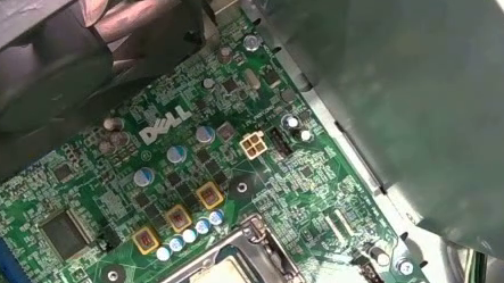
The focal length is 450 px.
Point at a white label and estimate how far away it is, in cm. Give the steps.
Position in the image: (149, 133)
Opposite edges: (142, 139), (183, 111)
Size in pixels = sqrt((183 - 142)^2 + (139 - 111)^2) = 50 px
True size ≈ 2.4 cm
Distance = focal length * true size / size in pixels = 450 * 2.4 / 50 = 21.6 cm
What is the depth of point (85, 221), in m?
0.218
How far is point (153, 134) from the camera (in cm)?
22.0
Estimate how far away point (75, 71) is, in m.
0.116
